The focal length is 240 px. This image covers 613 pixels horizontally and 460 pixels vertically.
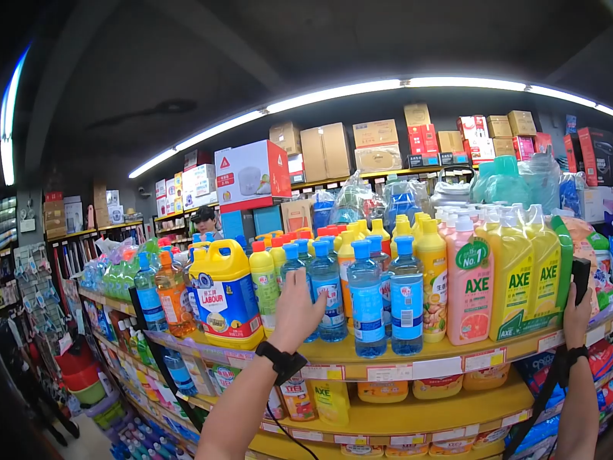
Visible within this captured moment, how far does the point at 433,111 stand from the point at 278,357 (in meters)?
2.719

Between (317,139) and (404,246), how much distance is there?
215.3 centimetres

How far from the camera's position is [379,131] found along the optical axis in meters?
2.208

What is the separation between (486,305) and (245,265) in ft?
1.640

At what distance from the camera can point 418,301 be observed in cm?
36.2

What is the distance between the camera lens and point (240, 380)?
28.1 cm

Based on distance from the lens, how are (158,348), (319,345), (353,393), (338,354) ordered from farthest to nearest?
(158,348)
(353,393)
(319,345)
(338,354)

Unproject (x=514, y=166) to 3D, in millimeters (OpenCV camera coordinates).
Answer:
(766, -250, 595)

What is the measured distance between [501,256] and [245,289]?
1.700ft

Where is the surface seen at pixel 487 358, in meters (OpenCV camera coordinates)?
(0.330, 0.243, 0.292)

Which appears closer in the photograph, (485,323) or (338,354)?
(485,323)

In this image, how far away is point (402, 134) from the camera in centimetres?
215.7

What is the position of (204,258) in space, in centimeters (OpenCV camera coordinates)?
(-23.4, 6.2, 50.1)

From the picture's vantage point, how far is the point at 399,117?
83.42 inches

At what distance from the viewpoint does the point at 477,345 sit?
1.038ft

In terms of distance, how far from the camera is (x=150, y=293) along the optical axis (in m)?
0.583

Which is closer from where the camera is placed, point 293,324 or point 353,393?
point 293,324

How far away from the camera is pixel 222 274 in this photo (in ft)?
1.539

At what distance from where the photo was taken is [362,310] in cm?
38.7

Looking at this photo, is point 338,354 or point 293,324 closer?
point 293,324

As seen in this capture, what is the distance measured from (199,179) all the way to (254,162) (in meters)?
2.214

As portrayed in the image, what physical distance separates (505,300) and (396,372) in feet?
0.794

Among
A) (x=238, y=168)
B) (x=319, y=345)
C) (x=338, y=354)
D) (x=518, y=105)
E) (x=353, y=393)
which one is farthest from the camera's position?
(x=518, y=105)
